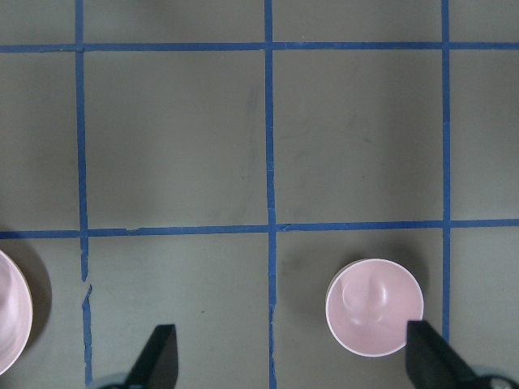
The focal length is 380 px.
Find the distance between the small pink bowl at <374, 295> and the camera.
50.1 cm.
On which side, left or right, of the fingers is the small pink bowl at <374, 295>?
Right.
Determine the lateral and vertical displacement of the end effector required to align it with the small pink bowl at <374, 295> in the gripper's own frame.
Right: 13.5 cm, then down: 11.0 cm.
